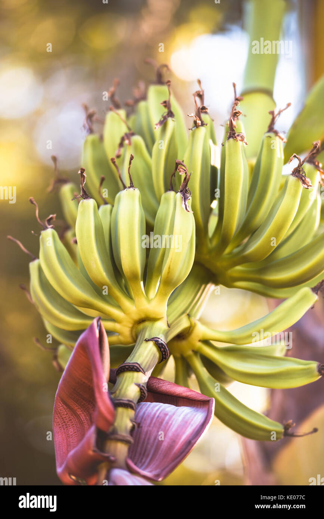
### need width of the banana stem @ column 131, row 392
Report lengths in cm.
~3.1 centimetres.

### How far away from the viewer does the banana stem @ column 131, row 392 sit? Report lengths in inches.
~21.7 inches.

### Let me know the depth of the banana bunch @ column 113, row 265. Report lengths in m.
~0.643 metres.

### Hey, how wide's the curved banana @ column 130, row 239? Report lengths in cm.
~3.2 centimetres.

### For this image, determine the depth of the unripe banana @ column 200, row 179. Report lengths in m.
~0.669 metres.

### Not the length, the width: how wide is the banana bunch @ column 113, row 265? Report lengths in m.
~0.192 metres.

